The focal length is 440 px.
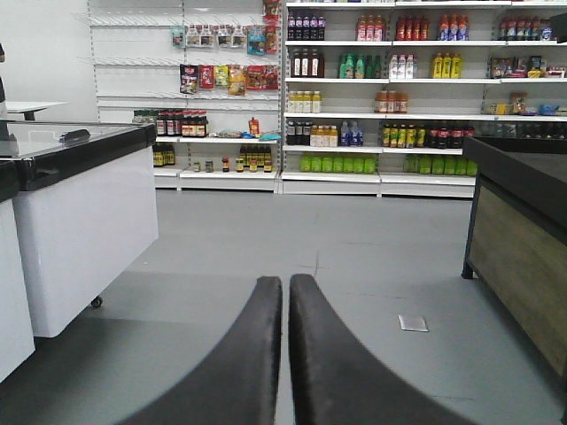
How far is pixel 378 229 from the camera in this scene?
3.036 metres

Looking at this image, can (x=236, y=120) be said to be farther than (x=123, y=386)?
Yes

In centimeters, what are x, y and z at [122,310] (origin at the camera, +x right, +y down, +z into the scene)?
(-70.5, 50.2, 197.5)

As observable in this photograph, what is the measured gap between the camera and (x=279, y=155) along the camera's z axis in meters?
4.117

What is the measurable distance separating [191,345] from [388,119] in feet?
9.441

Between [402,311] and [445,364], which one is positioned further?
[402,311]

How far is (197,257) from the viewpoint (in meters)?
2.549

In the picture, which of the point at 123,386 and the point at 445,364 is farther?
the point at 445,364

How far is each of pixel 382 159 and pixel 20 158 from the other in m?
3.351

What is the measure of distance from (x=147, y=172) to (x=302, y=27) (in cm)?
237.3

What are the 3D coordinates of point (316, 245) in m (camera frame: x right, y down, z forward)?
(0.226, 0.297, 2.738)

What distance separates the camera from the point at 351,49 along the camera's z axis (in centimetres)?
383.5

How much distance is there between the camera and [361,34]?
3.657 metres

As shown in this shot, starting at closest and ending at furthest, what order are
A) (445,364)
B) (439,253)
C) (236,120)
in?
(445,364) < (439,253) < (236,120)

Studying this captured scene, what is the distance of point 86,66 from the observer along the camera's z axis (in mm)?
4141

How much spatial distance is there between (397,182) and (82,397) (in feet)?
9.689

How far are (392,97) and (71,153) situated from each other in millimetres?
3074

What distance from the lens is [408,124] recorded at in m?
3.918

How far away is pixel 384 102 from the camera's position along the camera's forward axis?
3785 millimetres

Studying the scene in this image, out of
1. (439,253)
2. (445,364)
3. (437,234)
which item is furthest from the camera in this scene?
(437,234)

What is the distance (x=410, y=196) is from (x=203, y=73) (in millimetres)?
2164

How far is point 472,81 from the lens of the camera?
3.640 metres

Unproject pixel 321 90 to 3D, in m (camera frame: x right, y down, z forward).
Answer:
(0.367, -0.976, 3.974)
